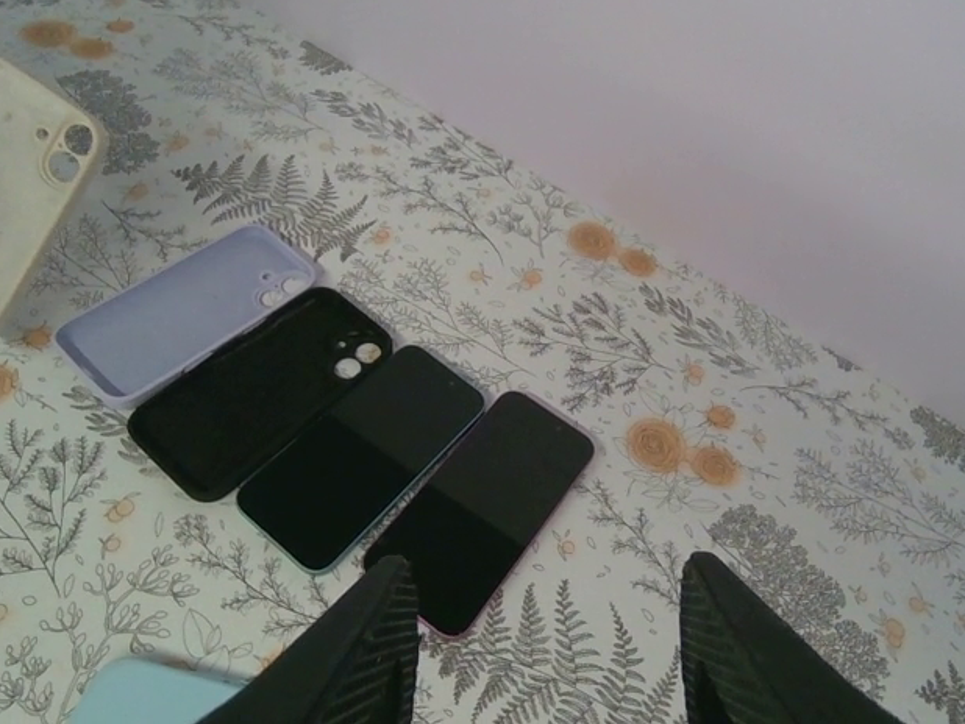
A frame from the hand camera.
Could you tell me how far to the left or right the light blue case at (142, 695) is from the fingers? -> left by 8 inches
How big is the sideways gap from the hand to the lilac case at (166, 322), and which way? -> left by 10 inches
After a 13 inches push forward along its pointing axis, is the end effector still shy of the light blue case at (142, 695)? -> no
How much left-right adjustment before the fingers are lined up with the black case at (225, 415)? -> left by 8 inches
How far to go forward till I'm level with the lilac case at (166, 322)? -> about 13 inches
